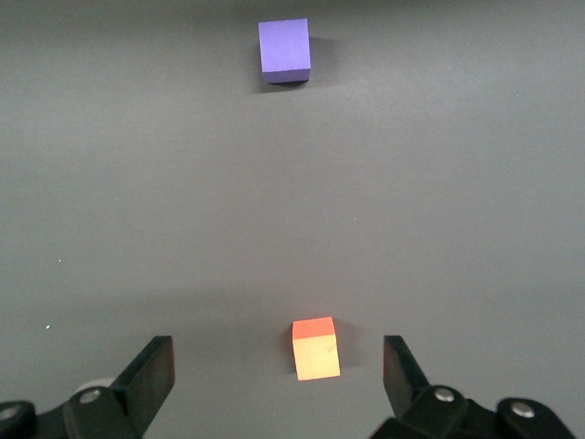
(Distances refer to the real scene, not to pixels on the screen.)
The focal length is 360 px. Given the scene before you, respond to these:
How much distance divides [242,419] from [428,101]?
1.875ft

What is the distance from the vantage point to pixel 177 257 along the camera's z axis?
54.6cm

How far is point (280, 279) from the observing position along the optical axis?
1.796ft

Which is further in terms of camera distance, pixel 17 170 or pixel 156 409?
pixel 17 170

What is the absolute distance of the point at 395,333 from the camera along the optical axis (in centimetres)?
55.6

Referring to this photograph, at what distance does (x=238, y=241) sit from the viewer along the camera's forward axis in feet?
1.774

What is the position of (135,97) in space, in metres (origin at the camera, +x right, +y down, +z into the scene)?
(-0.226, -0.175, 0.515)

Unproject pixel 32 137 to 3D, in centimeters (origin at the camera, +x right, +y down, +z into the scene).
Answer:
(-38.2, -12.1, 52.5)

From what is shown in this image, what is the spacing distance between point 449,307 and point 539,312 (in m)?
0.140

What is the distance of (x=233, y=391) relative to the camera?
57.4 cm

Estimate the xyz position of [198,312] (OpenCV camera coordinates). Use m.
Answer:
(-0.146, 0.145, 0.557)

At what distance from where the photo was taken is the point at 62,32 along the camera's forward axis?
0.504m

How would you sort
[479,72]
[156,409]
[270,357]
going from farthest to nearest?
[270,357] > [479,72] > [156,409]

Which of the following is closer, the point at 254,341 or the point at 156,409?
the point at 156,409

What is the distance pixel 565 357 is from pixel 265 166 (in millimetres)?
556

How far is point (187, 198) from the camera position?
53.3 centimetres

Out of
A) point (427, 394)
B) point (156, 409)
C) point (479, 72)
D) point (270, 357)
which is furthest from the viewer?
point (270, 357)

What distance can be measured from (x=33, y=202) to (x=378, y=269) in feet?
1.741

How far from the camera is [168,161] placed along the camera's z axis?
52.6 centimetres

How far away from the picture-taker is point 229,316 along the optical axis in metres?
0.557

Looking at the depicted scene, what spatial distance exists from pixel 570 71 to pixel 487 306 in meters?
0.357

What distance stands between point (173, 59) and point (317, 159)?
24.9cm
